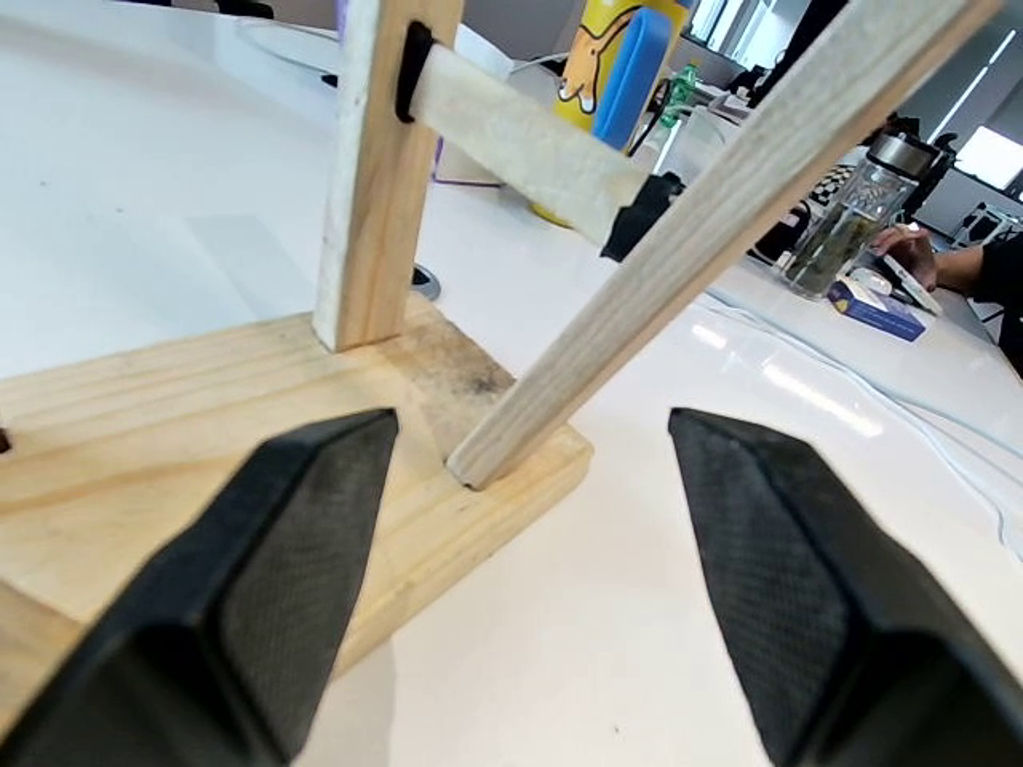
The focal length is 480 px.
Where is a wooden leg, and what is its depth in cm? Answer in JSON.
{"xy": [883, 47], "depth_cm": 8.1}
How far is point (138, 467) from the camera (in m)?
0.138
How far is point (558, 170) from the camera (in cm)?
13.8
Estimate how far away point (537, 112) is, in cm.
13.7
